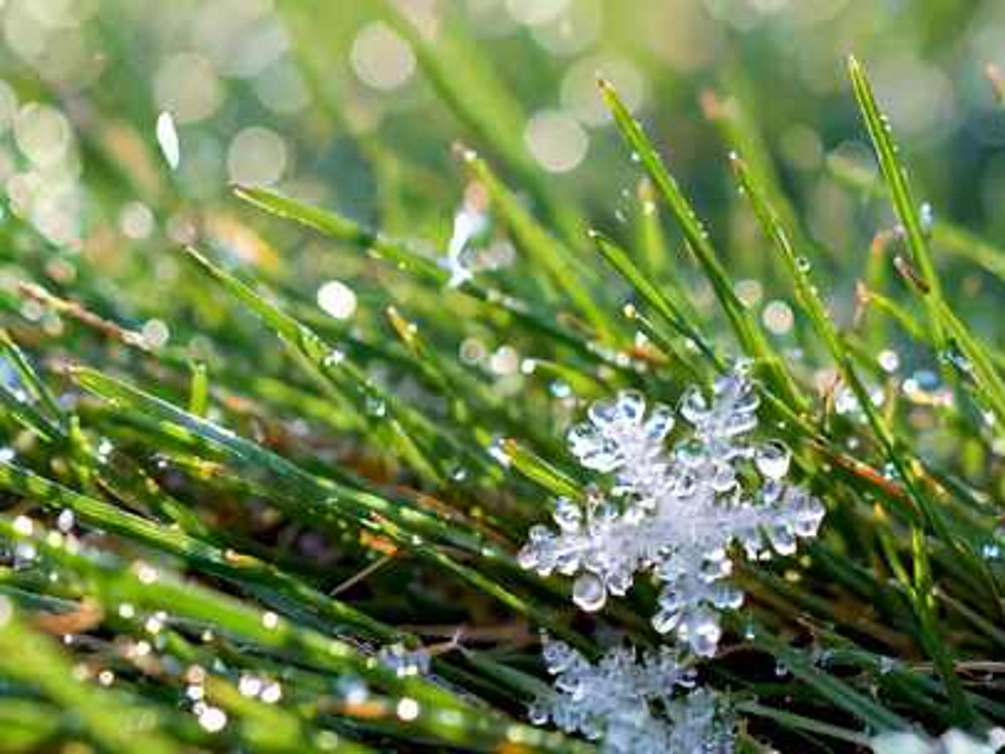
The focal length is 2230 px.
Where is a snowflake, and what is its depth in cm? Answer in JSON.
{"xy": [676, 507], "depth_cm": 12.5}
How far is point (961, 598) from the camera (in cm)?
13.7
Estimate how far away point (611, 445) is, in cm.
12.7
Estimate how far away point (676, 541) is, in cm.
12.4
